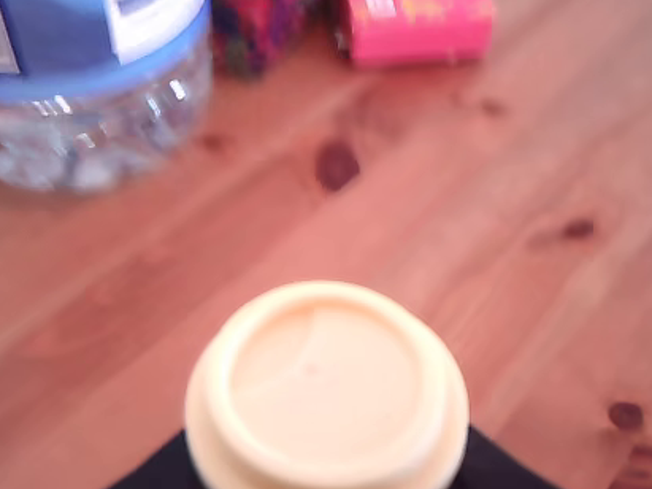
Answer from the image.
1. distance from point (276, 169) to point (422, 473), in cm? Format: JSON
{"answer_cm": 32.6}
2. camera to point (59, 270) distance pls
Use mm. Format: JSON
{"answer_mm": 345}
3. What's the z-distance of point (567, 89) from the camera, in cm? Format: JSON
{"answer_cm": 46.4}
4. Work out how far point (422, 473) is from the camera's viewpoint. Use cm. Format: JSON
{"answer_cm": 8.4}
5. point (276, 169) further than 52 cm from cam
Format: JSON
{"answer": false}
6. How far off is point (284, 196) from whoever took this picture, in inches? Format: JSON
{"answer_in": 15.3}
